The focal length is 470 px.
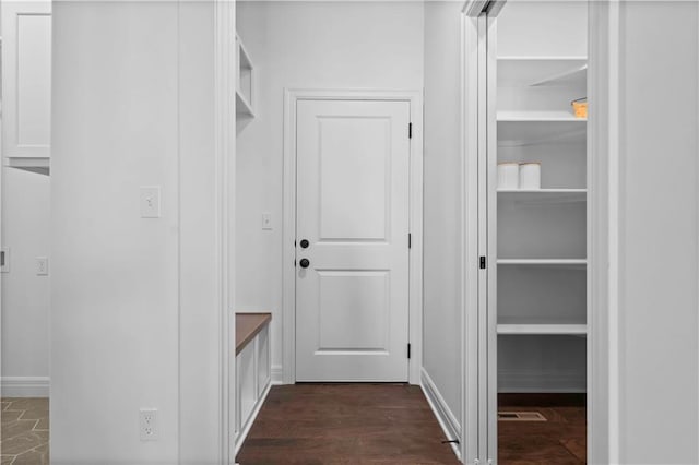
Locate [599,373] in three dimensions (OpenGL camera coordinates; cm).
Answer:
(53, -30, -101)

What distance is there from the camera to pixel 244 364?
8.78ft

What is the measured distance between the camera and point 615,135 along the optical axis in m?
0.96

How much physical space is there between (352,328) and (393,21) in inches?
89.5

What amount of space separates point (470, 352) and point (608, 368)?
1.18 meters

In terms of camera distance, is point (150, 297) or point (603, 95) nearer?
point (603, 95)

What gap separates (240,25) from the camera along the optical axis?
11.2 feet

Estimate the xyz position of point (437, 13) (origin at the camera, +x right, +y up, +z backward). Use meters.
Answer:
(0.55, 1.38, -2.95)

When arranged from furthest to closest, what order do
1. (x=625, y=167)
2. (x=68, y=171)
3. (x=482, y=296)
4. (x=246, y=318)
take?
(x=246, y=318) → (x=482, y=296) → (x=68, y=171) → (x=625, y=167)

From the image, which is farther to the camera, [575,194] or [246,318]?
[246,318]

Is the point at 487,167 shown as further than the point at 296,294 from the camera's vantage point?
No

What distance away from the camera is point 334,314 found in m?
3.44

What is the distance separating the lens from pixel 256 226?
3432 mm

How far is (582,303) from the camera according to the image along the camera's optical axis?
3057 mm

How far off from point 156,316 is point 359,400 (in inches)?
68.2

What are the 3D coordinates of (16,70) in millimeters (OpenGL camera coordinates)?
(-1502, 732, -2119)

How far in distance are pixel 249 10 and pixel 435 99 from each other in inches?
61.0

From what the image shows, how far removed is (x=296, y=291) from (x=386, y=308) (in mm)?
667

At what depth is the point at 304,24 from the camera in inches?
135

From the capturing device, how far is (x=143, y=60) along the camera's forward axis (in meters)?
1.72

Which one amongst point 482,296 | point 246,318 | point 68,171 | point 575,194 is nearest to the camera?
point 68,171

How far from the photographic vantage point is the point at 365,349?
11.3 feet

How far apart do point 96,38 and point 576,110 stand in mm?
2422
